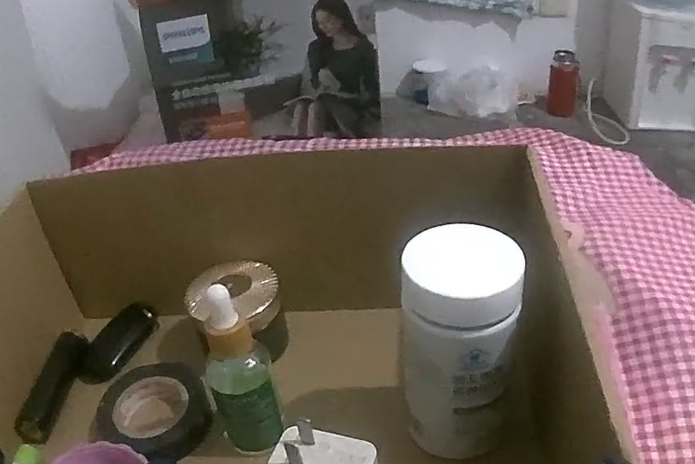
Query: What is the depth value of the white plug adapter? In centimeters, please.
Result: Roughly 25.1 cm.
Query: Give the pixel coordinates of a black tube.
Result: (49, 388)
